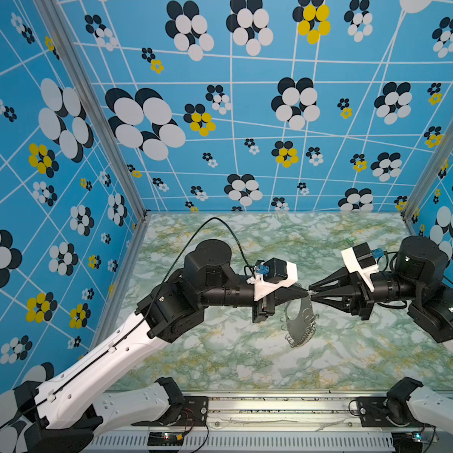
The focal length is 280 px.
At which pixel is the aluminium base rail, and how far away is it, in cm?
(319, 424), 73.3 cm
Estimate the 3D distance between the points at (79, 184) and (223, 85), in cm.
54.3
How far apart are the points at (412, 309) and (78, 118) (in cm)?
101.3
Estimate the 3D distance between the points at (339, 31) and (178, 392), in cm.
103.1
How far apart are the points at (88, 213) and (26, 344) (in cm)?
40.4
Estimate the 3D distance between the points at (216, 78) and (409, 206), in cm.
92.6
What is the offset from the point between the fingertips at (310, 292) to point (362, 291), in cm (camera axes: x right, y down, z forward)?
8.4, -0.9, -4.1
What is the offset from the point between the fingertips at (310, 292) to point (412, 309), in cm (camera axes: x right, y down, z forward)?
16.4, 1.8, -5.6
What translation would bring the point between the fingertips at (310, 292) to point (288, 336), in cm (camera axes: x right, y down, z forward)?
-2.9, 12.8, 12.2
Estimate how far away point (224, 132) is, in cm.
97.8
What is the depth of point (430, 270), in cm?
44.4
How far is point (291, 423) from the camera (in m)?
0.736
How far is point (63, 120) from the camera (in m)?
0.776
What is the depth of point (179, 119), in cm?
94.1
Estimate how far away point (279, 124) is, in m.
0.960
